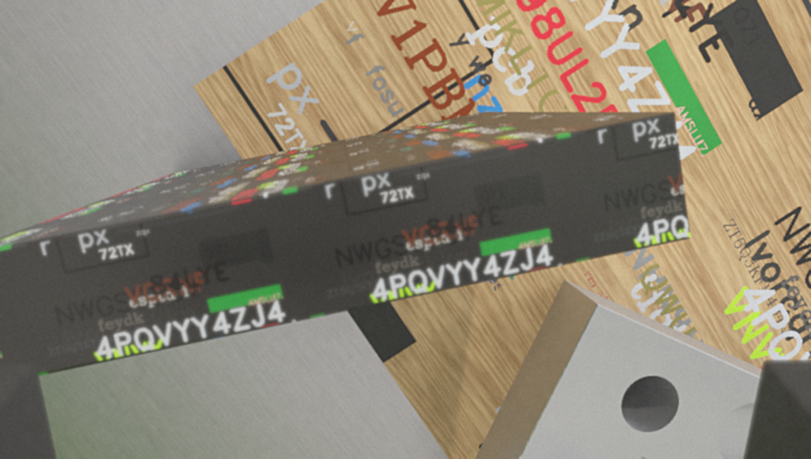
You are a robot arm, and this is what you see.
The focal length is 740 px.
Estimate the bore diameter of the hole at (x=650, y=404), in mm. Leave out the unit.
31
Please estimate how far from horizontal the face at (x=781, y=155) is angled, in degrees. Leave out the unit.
0
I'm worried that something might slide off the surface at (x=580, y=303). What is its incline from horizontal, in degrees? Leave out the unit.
90
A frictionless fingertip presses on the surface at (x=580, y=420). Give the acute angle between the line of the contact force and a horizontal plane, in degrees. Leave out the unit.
90
